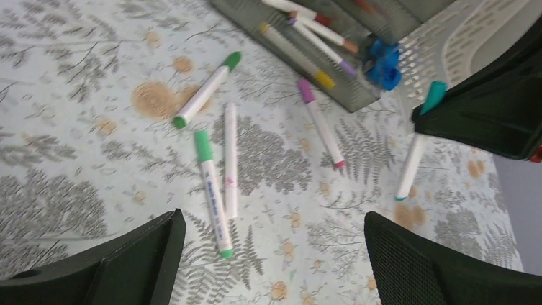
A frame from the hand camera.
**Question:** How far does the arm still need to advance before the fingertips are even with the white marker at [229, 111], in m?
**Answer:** about 0.181m

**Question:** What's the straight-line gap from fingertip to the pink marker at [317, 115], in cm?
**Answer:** about 27.3cm

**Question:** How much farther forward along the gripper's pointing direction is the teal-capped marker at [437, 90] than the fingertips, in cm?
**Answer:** about 12.7cm

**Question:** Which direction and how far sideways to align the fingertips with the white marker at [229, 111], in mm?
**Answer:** 48mm left

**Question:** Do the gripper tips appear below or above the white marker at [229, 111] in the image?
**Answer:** below

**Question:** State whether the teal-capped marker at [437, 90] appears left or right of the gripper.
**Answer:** right

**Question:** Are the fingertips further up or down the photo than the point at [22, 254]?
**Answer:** up

